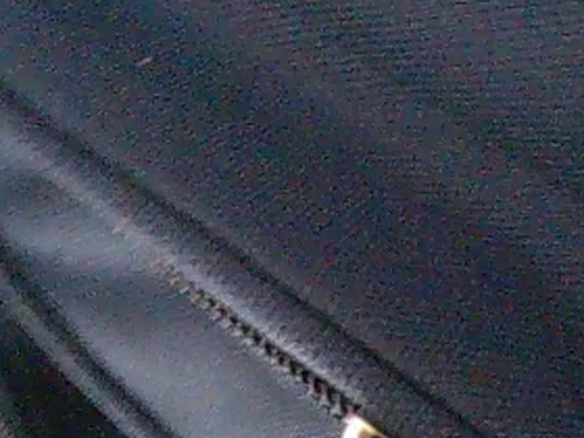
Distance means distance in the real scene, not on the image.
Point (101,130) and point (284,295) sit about 0.030 m from each other.
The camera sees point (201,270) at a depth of 0.091 m.
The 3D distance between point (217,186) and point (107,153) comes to 0.015 m.
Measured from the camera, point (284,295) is 0.088 m away.
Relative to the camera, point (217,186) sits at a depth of 0.092 m.
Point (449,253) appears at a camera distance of 0.083 m.
